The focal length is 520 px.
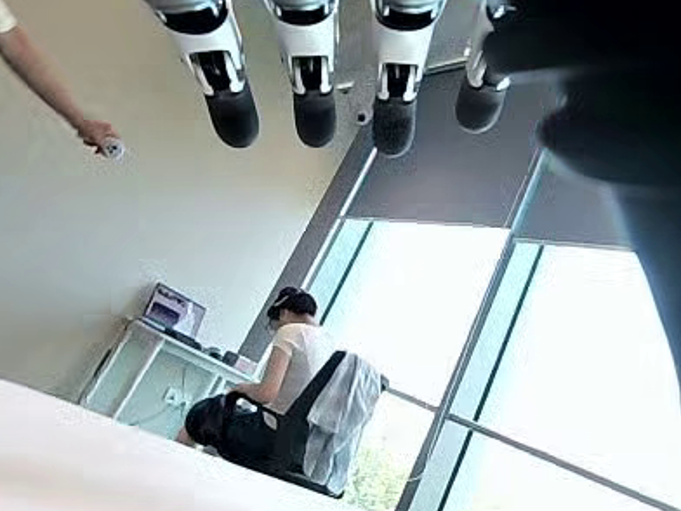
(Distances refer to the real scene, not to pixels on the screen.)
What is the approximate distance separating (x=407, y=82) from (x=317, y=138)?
4.6cm

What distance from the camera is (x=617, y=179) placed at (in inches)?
2.46

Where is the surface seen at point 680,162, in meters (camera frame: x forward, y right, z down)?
(0.058, 0.037, -0.010)

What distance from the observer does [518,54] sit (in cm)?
6.4

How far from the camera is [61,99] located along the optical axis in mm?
1151

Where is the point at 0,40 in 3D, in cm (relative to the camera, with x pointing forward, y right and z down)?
(104.2, -70.7, -44.6)

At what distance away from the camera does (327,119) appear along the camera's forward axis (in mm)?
198

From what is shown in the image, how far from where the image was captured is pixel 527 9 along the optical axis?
62mm

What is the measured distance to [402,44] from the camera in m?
0.145

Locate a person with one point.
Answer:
(278, 369)

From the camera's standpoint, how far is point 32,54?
42.77 inches

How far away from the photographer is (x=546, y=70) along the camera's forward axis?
6.4 cm
